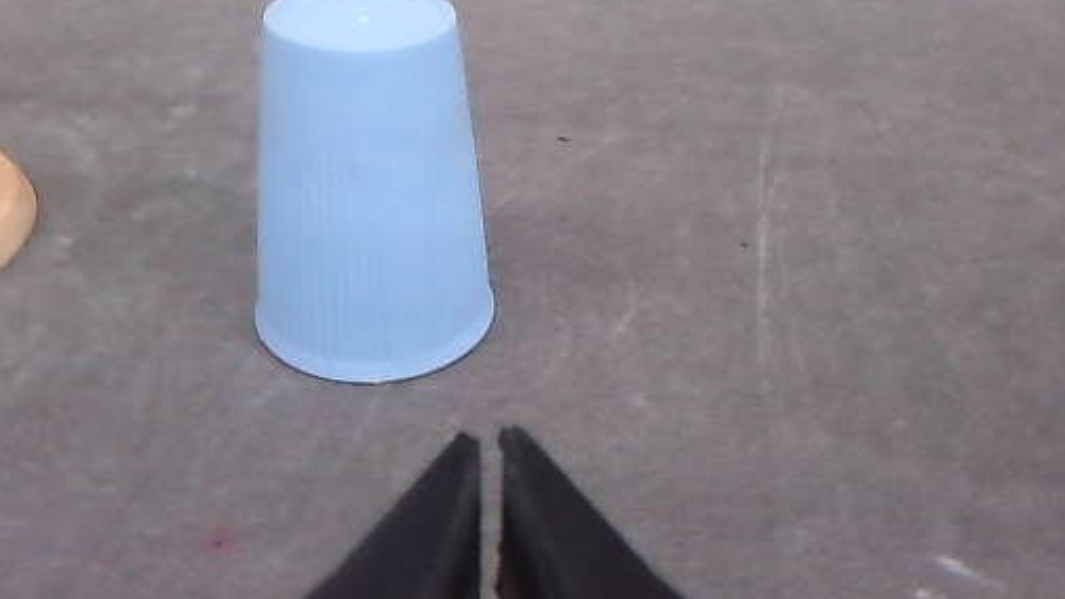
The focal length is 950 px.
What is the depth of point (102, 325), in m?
0.329
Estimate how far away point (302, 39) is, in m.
0.264
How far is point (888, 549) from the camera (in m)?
0.257
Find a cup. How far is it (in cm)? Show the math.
Position in the image: (374, 264)
Endpoints: (258, 182), (477, 182)
Apparent size = 477 - 258 = 219 px
True size ≈ 6.9 cm
Depth = focal length × true size / apparent size = 950 × 6.9 / 219 = 29.9 cm
